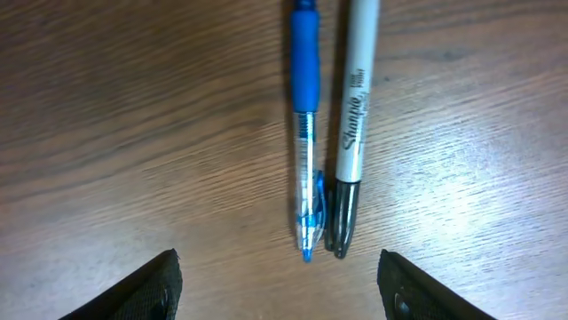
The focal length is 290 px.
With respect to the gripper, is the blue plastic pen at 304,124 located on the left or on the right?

right

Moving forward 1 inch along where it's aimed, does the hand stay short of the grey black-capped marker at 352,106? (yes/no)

yes

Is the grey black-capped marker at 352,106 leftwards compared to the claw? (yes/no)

no

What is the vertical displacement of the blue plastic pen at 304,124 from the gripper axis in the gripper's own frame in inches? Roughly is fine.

up: 1 inch

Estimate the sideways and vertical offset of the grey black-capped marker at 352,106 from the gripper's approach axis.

right: 3.2 cm, then up: 3.9 cm

